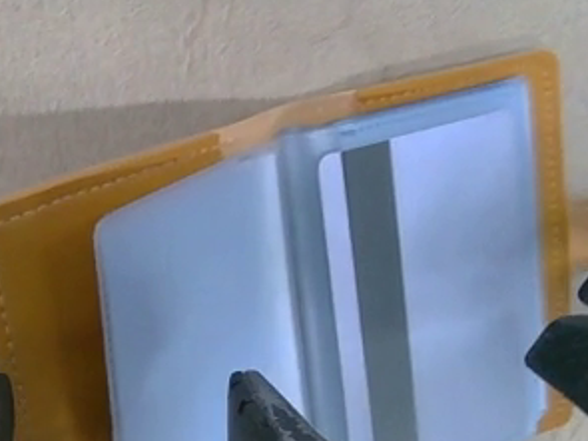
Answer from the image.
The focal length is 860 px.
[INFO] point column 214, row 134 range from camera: 188 millimetres
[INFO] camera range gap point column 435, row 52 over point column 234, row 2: 30 millimetres
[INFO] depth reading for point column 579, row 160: 248 millimetres
